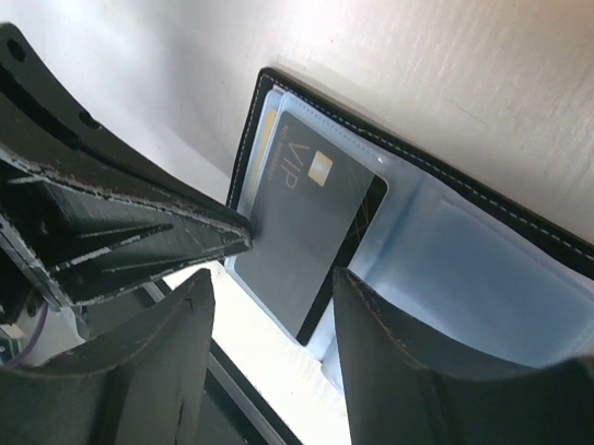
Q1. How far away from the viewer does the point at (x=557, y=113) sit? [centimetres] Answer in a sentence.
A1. The estimated depth of the point at (x=557, y=113) from the camera is 11.7 cm.

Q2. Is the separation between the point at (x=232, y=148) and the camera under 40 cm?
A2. yes

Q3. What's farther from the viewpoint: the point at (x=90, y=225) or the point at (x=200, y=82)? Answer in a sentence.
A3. Of the point at (x=90, y=225) and the point at (x=200, y=82), the camera is farther from the point at (x=200, y=82).

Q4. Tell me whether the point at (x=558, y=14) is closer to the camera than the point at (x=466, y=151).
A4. yes

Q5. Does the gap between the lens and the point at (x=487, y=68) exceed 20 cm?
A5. no

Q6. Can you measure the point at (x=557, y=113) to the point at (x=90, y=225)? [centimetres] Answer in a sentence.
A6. A straight line from the point at (x=557, y=113) to the point at (x=90, y=225) would be 16.4 cm long.

